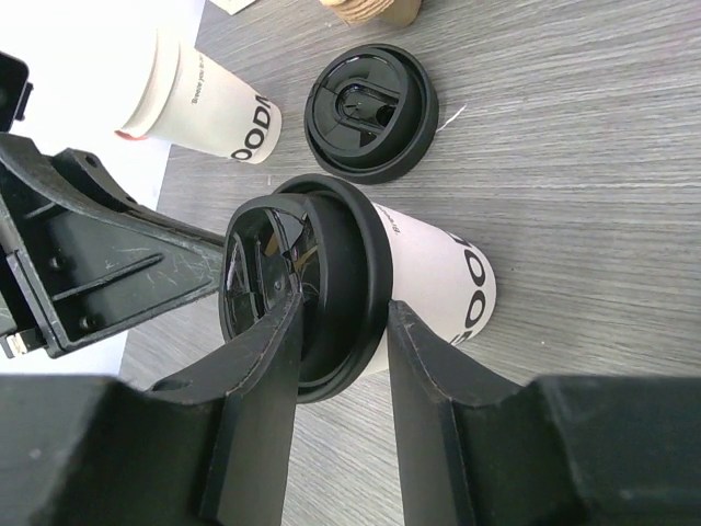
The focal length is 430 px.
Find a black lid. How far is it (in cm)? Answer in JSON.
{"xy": [370, 114], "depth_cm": 26.8}
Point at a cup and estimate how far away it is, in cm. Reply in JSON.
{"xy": [314, 238], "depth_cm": 14.5}
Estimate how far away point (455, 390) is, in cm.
7.2
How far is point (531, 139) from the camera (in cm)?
23.3
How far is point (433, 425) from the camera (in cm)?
6.8
